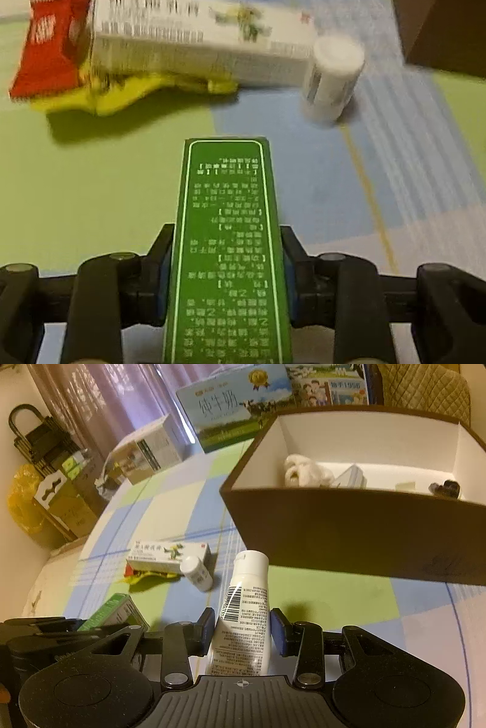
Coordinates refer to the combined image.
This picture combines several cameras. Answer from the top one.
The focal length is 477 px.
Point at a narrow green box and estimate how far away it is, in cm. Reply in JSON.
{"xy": [229, 224], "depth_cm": 12.9}
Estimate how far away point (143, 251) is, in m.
0.213
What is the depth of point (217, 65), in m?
0.250
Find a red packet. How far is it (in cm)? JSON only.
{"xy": [51, 47], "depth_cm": 24.9}
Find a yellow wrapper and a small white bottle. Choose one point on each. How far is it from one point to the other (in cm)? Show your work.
Yellow wrapper: pixel (122, 93), depth ≈ 23.7 cm
Small white bottle: pixel (331, 74), depth ≈ 22.8 cm
Offset across the image ≈ 10.5 cm
Depth offset = 23.7 - 22.8 = 0.9 cm
Distance = √(offset across the image² + depth offset²) = √(10.5² + 0.9²) = 10.5 cm
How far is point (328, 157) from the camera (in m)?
0.251
